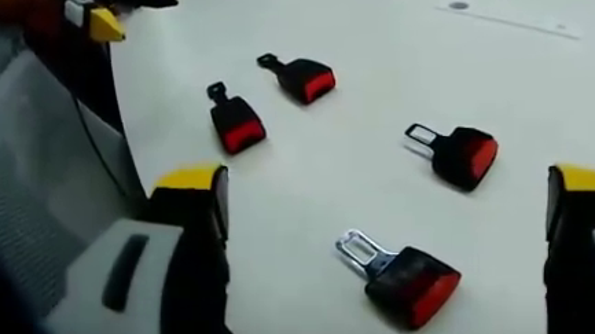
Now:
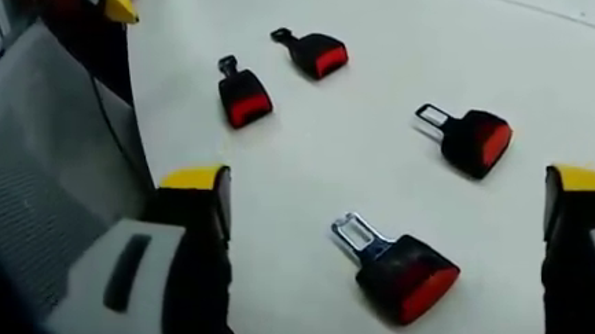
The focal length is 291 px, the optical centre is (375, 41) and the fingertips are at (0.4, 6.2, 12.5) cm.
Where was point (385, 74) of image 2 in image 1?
[372, 96]
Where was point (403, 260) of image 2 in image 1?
[408, 270]
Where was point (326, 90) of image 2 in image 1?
[316, 114]
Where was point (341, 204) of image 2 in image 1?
[342, 223]
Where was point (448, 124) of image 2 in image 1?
[437, 141]
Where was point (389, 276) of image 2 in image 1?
[396, 286]
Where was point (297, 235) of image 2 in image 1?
[303, 255]
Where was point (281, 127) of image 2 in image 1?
[274, 153]
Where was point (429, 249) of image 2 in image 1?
[431, 258]
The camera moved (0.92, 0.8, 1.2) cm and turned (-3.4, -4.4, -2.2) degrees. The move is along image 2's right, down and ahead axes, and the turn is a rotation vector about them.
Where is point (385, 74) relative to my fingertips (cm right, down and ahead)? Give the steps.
Match in image 1: (372, 96)
Lens distortion: small
With the camera's turn undone = (372, 96) rotated by (3.4, 4.4, 2.2) degrees = (393, 79)
Disparity in x = 393 − 385 = 8 px, too small to triangulate
Depth ≈ 33.4 cm
Right of the camera = (x − centre x) × depth / focal length = (385 − 375) × 33.4 / 291 = 1.1 cm
Down from the camera = (y − centre y) × depth / focal length = (74 − 41) × 33.4 / 291 = 3.8 cm
Offset = (right, down, depth) − fingertips = (1.1, 3.8, 33.4) − (0.4, 6.2, 12.5) = (0.7, -2.4, 20.9) cm
Would closing now pinch that exact spot? no
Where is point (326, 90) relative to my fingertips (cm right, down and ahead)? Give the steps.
Match in image 1: (316, 114)
Lens distortion: too large to triangulate
Depth ≈ 31.7 cm
Right of the camera = (x − centre x) × depth / focal length = (326 − 375) × 31.7 / 291 = -5.3 cm
Down from the camera = (y − centre y) × depth / focal length = (90 − 41) × 31.7 / 291 = 5.3 cm
Offset = (right, down, depth) − fingertips = (-5.3, 5.3, 31.7) − (0.4, 6.2, 12.5) = (-5.7, -0.9, 19.2) cm
Would closing now pinch that exact spot? no
